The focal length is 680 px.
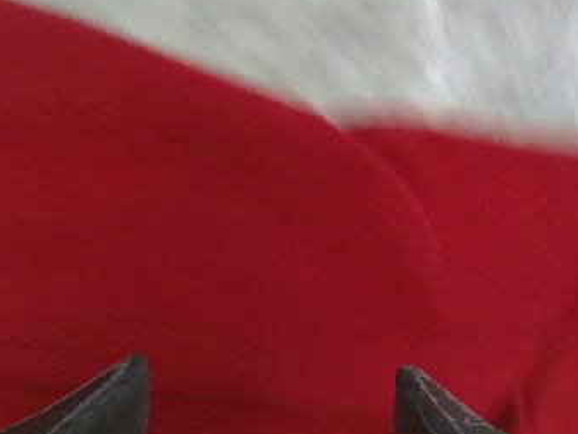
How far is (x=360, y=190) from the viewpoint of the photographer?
284 mm

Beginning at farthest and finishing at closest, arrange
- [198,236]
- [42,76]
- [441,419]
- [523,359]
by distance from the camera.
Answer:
[523,359] > [198,236] > [42,76] > [441,419]

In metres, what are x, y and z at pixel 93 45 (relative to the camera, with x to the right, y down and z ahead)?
(-0.064, -0.056, 0.230)

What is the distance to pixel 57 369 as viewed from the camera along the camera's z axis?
21.6 cm

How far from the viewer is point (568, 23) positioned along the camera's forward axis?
376mm

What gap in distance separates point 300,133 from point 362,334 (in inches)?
3.42

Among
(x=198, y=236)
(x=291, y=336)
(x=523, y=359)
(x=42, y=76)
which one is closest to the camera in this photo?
(x=42, y=76)

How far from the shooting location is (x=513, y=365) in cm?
32.5

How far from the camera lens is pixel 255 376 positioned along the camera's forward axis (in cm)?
25.4

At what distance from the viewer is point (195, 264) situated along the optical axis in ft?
0.797

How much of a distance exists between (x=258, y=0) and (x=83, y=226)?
11.7 cm

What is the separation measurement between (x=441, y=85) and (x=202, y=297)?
6.20 inches

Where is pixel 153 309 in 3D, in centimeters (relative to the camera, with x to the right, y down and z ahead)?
(-4.7, 3.2, 23.4)

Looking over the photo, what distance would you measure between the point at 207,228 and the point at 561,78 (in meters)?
0.228

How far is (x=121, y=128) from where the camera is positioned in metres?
0.230

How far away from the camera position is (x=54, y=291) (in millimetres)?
217

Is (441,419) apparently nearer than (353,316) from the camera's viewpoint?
Yes

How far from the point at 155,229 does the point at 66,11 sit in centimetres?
7.9

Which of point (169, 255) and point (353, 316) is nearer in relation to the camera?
point (169, 255)

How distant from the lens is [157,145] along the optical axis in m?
0.236

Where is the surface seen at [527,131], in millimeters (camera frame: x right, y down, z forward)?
(123, -43, 352)

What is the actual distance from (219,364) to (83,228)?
70 mm

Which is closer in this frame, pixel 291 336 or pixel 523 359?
pixel 291 336
